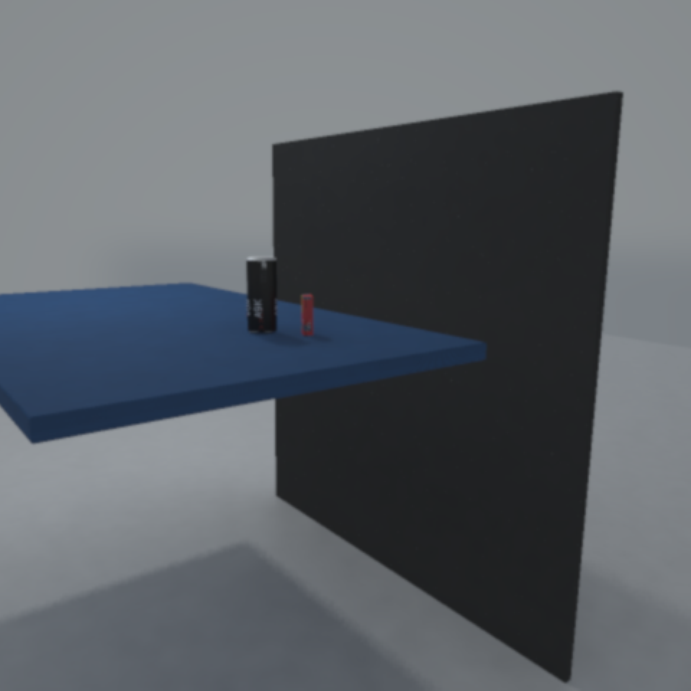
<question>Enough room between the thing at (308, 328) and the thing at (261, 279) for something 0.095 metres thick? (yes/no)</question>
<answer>no</answer>
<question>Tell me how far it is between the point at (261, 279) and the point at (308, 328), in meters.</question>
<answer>0.118 metres</answer>
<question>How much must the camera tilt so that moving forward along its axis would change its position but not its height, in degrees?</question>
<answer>11°</answer>
